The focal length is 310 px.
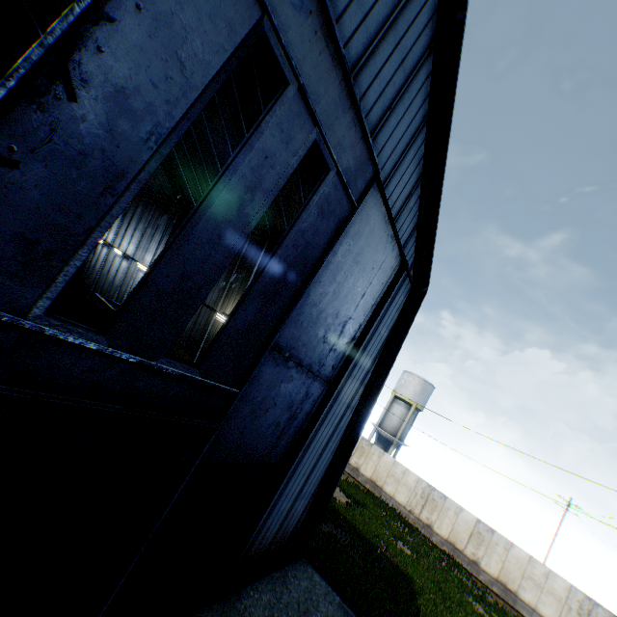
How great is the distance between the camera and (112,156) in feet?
10.2

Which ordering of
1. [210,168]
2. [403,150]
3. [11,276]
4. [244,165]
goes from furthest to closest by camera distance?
[210,168], [403,150], [244,165], [11,276]

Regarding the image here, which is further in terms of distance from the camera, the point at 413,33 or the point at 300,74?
the point at 413,33

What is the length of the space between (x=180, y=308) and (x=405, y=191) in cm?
669

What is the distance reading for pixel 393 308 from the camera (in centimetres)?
1063

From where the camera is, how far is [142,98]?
3.13 metres

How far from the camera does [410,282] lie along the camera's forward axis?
1089 centimetres

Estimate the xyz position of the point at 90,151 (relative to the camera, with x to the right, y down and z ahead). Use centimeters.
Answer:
(-210, -151, 297)

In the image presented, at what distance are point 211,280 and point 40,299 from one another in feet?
6.34

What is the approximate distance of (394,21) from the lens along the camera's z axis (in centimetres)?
567

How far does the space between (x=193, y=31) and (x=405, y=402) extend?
38120mm

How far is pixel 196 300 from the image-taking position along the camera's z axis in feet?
14.5

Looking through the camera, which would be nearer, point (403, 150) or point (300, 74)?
point (300, 74)

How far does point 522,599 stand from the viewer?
71.9 ft

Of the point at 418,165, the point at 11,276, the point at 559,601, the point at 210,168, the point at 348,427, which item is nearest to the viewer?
the point at 11,276

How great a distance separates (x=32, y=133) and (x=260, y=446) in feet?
22.6

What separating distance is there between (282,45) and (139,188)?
2661 mm

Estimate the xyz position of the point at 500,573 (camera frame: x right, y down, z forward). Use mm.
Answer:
(14281, 19649, 22906)

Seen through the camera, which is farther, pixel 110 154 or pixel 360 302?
pixel 360 302

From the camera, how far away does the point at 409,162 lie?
7.88m

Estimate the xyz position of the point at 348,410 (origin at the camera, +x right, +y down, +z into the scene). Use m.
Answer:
(1.41, 3.58, 10.85)

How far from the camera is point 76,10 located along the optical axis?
2.54 metres

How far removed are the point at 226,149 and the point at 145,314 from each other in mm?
13439
